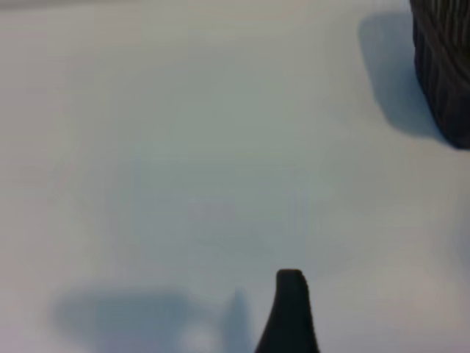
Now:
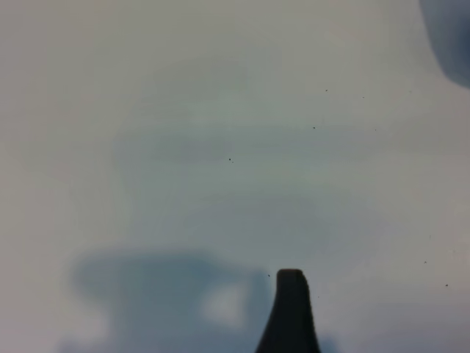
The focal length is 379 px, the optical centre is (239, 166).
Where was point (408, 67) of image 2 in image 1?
[351, 111]
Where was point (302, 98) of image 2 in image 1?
[255, 144]
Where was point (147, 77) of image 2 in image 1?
[106, 128]
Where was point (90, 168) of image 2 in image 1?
[52, 223]
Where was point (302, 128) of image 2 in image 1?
[256, 174]
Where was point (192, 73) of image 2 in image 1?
[151, 123]
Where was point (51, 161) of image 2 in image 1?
[12, 217]
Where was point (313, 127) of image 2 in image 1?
[266, 173]
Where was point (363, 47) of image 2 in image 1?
[310, 93]
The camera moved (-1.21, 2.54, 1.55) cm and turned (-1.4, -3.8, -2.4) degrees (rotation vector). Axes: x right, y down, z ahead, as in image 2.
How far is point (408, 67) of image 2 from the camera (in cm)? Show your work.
Match in image 1: (351, 111)
Lens distortion: small
Corrected for the turn = (351, 111) rotated by (1.4, 3.8, 2.4) degrees = (382, 106)
Disparity in y = 106 - 67 = 39 px
Pixels from centre = 106 - 166 = -60 px
Depth = (focal length · move down - pixels from centre · move ahead) / disparity = (379 · 2.54 - (-60) · 1.55) / 39 = (962.66 - (-93)) / 39 = 1055.66 / 39 = 27.1 cm
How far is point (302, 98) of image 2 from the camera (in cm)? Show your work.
Match in image 1: (255, 144)
Lens distortion: small
Corrected for the turn = (255, 144) rotated by (1.4, 3.8, 2.4) degrees = (281, 136)
Disparity in y = 136 - 98 = 38 px
Pixels from centre = 136 - 166 = -30 px
Depth = (focal length · move down - pixels from centre · move ahead) / disparity = (379 · 2.54 - (-30) · 1.55) / 38 = (962.66 - (-46.5)) / 38 = 1009.16 / 38 = 26.6 cm
